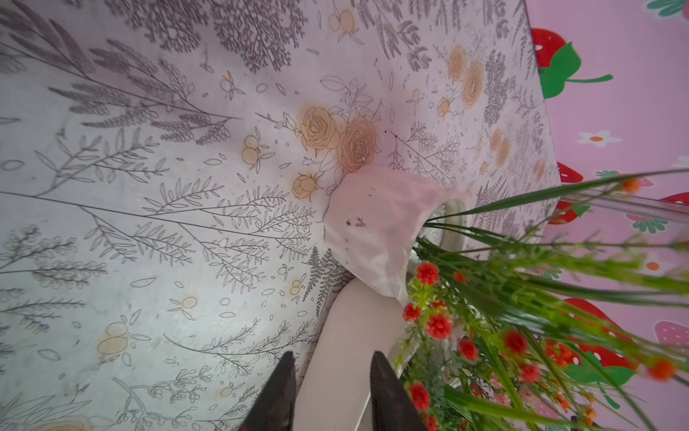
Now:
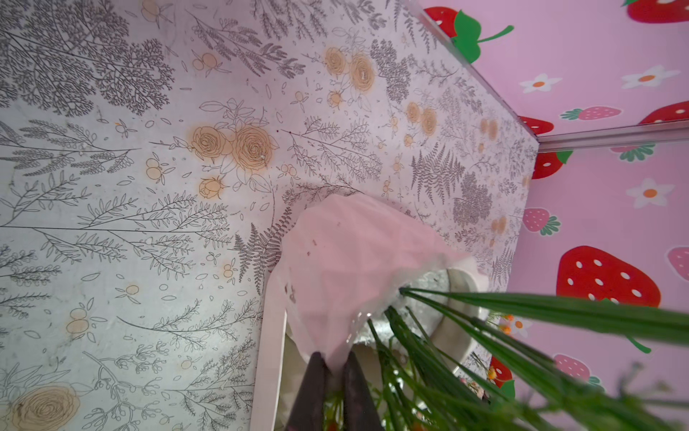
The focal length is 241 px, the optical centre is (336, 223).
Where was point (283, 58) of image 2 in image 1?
[415, 44]
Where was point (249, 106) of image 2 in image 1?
[369, 94]
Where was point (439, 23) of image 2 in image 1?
[539, 48]
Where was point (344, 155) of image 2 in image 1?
[432, 173]
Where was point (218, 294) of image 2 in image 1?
[278, 313]
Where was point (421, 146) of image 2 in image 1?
[490, 176]
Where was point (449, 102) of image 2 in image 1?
[523, 136]
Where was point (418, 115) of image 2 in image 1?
[499, 143]
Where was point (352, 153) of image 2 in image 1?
[439, 172]
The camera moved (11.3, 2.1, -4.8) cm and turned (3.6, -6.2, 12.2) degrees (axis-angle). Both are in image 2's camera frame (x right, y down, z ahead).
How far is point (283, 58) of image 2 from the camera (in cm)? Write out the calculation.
Same point in image 1: (415, 44)
Lens distortion: small, but non-square pixels can throw off triangulation
Depth ≈ 24.9 cm
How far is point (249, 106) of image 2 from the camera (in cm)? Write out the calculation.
Same point in image 1: (369, 94)
Lens distortion: small, but non-square pixels can throw off triangulation
Depth ≈ 23.8 cm
